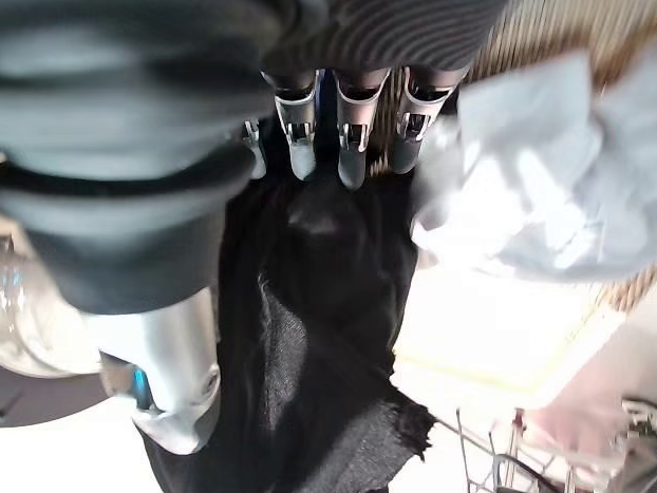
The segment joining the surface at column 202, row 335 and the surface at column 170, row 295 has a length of 1.6 cm.
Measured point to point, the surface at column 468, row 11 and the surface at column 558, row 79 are 15.7 cm apart.
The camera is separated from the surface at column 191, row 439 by 9.2 cm.
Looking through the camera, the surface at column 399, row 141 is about 14.9 cm away.
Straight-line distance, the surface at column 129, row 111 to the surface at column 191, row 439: 8.8 cm.
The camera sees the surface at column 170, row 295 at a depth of 6.8 cm.
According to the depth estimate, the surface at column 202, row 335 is 8.0 cm from the camera.
